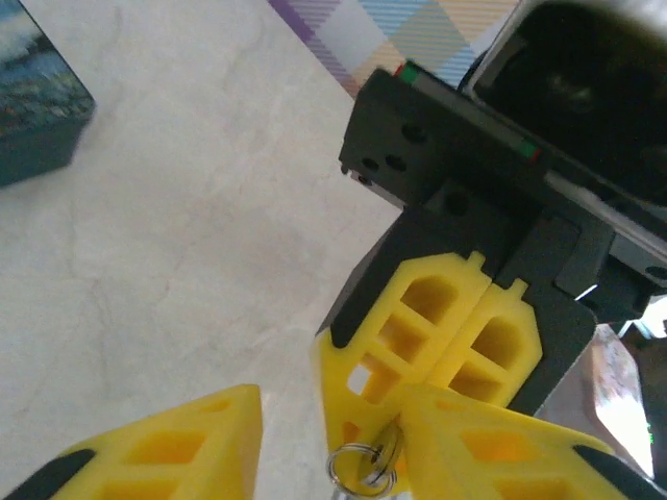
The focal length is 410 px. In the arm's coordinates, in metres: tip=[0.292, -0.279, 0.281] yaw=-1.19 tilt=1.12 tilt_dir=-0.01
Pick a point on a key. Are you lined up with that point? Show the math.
Key: pixel (388, 439)
Spot straight below the gripper: (329, 406)
Offset right in the picture ~ 0.014 m
Offset up in the picture ~ -0.007 m
Picture right, in the arm's axes = (cos(yaw), sin(yaw)) = (cos(-1.19), sin(-1.19)) = (0.372, -0.928)
Picture up, in the arm's axes = (-sin(yaw), cos(yaw)) = (0.928, 0.372)
Move = offset right * picture right + offset up * picture up = 0.014 * (0.372, -0.928) + (-0.007) * (0.928, 0.372) = (-0.001, -0.016) m
Goal = tip + move = (0.292, -0.279) + (-0.001, -0.016) = (0.291, -0.295) m
Distance to move = sqrt((-0.001)**2 + (-0.016)**2) = 0.016 m
Lined up (within 0.02 m)? 0.016 < 0.02, so yes
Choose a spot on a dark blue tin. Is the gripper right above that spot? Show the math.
Dark blue tin: pixel (36, 99)
Spot straight below the gripper: (329, 406)
Offset right in the picture ~ -0.099 m
Offset up in the picture ~ 0.200 m
Picture right, in the arm's axes = (cos(yaw), sin(yaw)) = (cos(-1.19), sin(-1.19)) = (0.372, -0.928)
Picture up, in the arm's axes = (-sin(yaw), cos(yaw)) = (0.928, 0.372)
Move = offset right * picture right + offset up * picture up = -0.099 * (0.372, -0.928) + 0.200 * (0.928, 0.372) = (0.149, 0.166) m
Goal = tip + move = (0.292, -0.279) + (0.149, 0.166) = (0.441, -0.113) m
Distance to move = sqrt(0.149**2 + 0.166**2) = 0.223 m
Lined up (within 0.02 m)? 0.223 >= 0.02, so no
